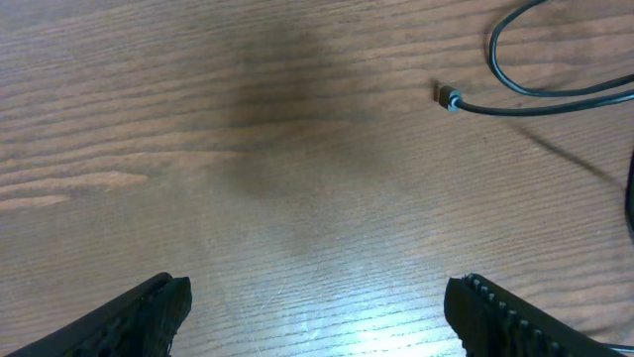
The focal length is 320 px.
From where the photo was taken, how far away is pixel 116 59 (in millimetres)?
251

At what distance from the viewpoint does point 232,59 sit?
0.251 metres

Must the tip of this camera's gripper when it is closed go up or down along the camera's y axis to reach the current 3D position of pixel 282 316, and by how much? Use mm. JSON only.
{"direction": "down", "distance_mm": 67}

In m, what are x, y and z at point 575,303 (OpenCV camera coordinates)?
(0.188, 0.092, 0.234)

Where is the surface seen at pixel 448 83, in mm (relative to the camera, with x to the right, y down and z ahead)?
(100, -74, 249)

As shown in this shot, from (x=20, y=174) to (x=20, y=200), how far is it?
0.021 meters

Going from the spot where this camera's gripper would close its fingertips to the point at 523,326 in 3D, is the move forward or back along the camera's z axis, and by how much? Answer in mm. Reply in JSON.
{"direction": "back", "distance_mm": 29}

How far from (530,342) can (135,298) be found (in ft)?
0.282

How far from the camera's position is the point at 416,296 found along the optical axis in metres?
0.235

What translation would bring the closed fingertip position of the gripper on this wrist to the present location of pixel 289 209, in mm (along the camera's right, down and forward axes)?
(-21, -11, 146)

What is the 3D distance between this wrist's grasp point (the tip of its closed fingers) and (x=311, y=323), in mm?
156

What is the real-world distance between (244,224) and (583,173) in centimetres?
26.0

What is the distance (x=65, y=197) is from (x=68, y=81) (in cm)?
9.1

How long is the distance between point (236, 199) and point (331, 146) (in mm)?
82

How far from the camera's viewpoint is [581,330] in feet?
0.762

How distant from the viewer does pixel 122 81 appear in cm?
25.0

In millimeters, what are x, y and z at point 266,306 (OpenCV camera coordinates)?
(-38, 94, 235)

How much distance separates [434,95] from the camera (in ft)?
0.813

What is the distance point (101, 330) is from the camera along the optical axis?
0.062m

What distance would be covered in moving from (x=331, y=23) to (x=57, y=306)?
298mm

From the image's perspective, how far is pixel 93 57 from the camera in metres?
0.252

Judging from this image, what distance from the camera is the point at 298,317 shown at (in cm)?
23.4
